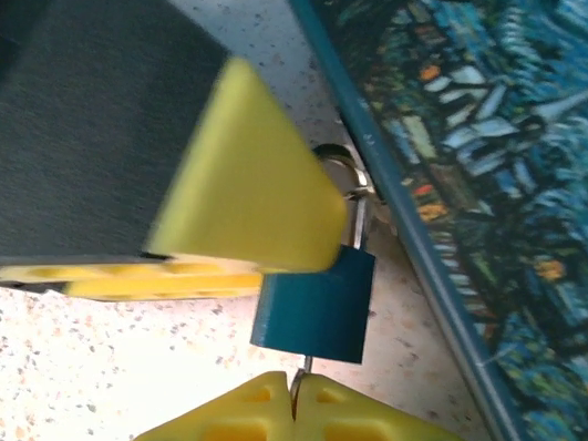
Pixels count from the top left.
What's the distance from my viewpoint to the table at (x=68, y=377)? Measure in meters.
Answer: The distance from the camera to the table at (x=68, y=377) is 0.160 m.
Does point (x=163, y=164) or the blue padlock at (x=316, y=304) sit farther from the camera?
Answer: Depth comparison of point (x=163, y=164) and the blue padlock at (x=316, y=304): the farther is the blue padlock at (x=316, y=304).
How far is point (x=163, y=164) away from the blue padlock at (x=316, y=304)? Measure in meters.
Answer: The distance separating point (x=163, y=164) and the blue padlock at (x=316, y=304) is roughly 0.040 m.
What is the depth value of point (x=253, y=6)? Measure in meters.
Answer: In this image, the depth of point (x=253, y=6) is roughly 0.193 m.
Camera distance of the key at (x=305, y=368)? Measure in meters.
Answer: The distance from the camera to the key at (x=305, y=368) is 0.091 m.
